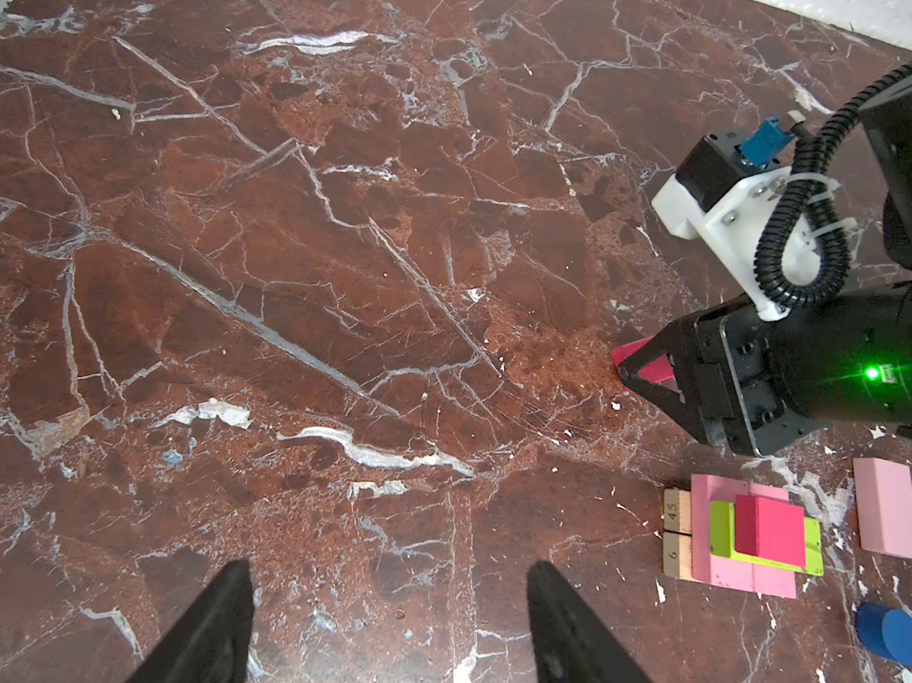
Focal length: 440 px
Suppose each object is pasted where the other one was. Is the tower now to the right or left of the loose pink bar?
right
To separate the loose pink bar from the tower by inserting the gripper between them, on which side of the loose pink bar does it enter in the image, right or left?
left
